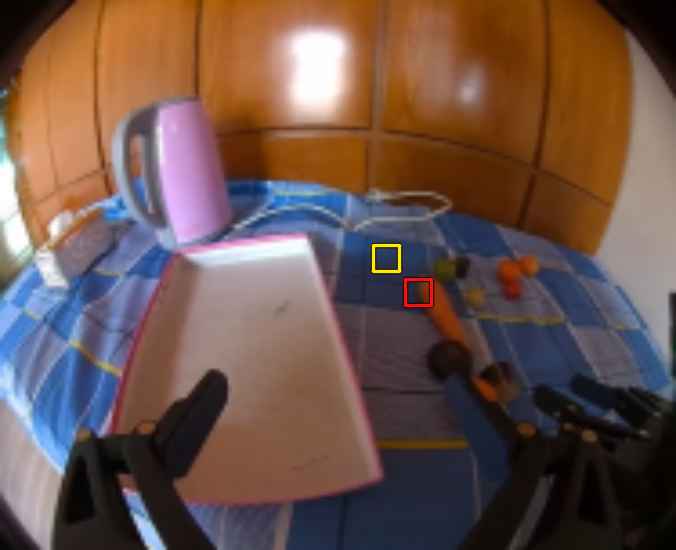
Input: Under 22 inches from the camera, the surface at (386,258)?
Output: yes
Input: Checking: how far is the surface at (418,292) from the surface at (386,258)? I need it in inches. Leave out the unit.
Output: 3.0
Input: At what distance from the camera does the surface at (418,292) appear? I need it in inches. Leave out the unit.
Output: 12.0
